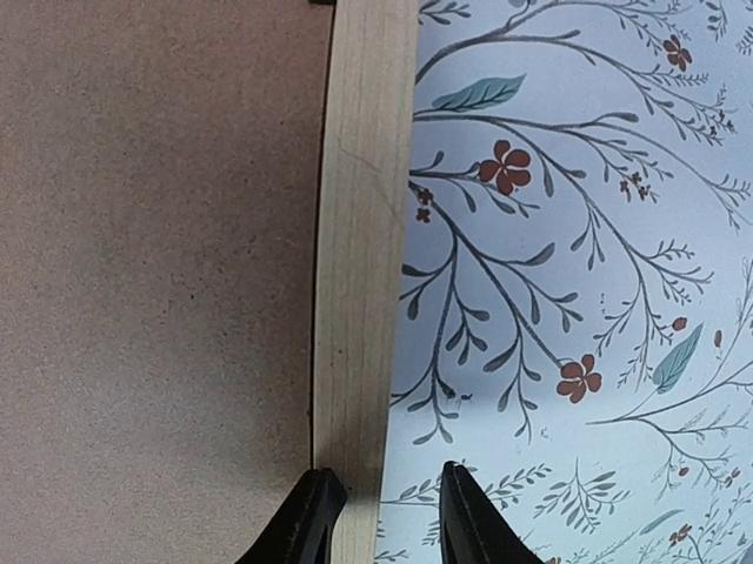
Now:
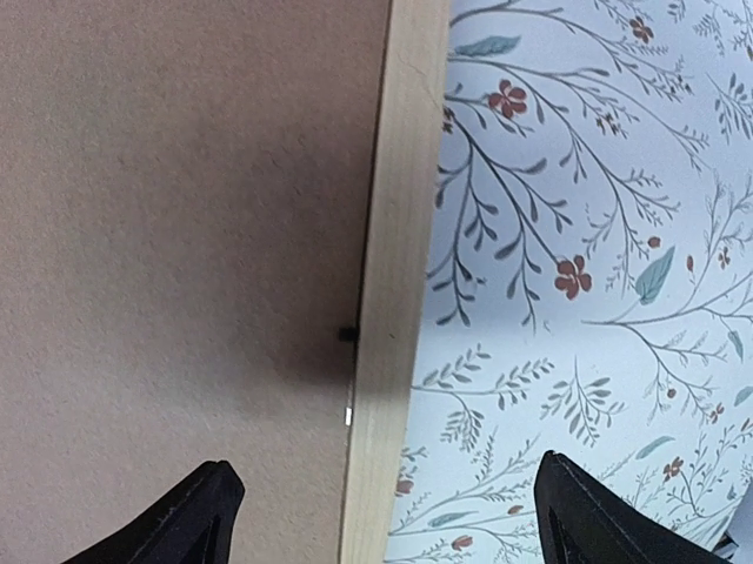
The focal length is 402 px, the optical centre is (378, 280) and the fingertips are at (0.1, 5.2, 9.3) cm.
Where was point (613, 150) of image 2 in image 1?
[639, 221]
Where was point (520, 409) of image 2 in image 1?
[511, 512]
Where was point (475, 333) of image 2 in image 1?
[460, 448]
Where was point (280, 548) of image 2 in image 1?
out of view
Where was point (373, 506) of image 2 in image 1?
out of view
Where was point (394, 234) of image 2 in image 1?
[343, 384]
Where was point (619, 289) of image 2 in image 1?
[633, 383]
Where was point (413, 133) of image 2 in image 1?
[363, 260]
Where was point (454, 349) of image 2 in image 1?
[436, 465]
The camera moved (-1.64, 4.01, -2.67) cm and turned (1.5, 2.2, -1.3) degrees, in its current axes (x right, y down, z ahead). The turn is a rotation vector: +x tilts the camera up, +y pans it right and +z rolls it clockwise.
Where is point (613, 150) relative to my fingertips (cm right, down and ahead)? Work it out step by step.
Match in image 1: (639, 221)
Lens distortion: too large to triangulate
Estimated depth: about 14.5 cm
Right of the camera: about 10.0 cm
Down from the camera: about -5.5 cm
From the fingertips = (right, down, depth) - fingertips = (10.0, -5.5, 14.5) - (0.1, 5.2, 9.3) = (9.9, -10.7, 5.2) cm
Would closing now pinch that exact spot? no
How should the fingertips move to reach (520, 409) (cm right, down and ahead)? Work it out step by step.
Match in image 1: (511, 512)
Lens distortion: too large to triangulate
Estimated depth: about 16.0 cm
Right of the camera: about 6.1 cm
Down from the camera: about 5.6 cm
From the fingertips = (right, down, depth) - fingertips = (6.1, 5.6, 16.0) - (0.1, 5.2, 9.3) = (6.0, 0.4, 6.7) cm
Would closing now pinch that exact spot? no
